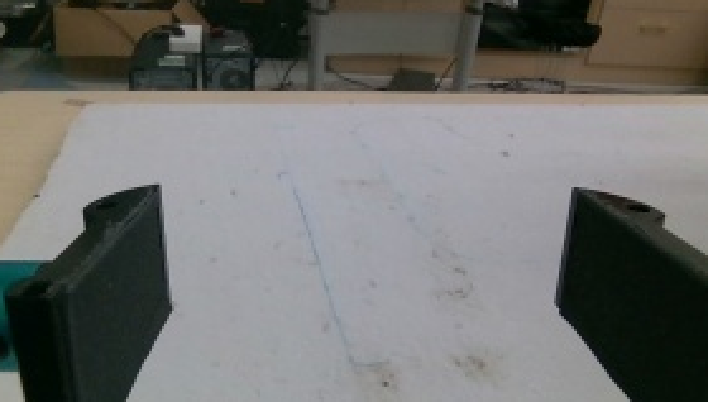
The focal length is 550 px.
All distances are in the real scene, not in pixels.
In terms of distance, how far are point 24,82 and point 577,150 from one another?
2409 mm

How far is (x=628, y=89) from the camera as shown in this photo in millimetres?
2930

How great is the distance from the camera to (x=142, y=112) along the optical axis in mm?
375

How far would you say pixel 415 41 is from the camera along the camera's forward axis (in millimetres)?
2010

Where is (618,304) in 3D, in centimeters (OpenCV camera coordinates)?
(4.3, 1.7, 9.4)

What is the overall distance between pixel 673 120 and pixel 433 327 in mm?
347

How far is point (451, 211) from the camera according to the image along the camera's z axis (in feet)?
0.971

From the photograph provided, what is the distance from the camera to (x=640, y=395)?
89mm

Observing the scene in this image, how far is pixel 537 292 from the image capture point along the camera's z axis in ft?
0.795

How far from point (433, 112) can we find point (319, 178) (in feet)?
0.471

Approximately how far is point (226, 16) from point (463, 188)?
2549 millimetres

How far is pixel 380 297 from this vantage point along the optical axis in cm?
22.8

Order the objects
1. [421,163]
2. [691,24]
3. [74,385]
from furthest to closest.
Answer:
[691,24] → [421,163] → [74,385]

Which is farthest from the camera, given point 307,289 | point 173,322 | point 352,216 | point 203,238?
point 352,216

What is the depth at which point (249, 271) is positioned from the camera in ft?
0.772

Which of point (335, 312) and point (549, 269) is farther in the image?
point (549, 269)

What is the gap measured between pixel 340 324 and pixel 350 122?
0.207m

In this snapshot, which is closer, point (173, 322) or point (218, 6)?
point (173, 322)

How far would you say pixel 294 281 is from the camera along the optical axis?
23.1cm

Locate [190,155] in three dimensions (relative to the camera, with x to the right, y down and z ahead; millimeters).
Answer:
(-99, -28, 326)

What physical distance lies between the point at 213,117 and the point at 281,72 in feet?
7.523

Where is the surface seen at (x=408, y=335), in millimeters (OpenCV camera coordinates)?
(20, 51, 211)

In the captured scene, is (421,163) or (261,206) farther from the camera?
(421,163)
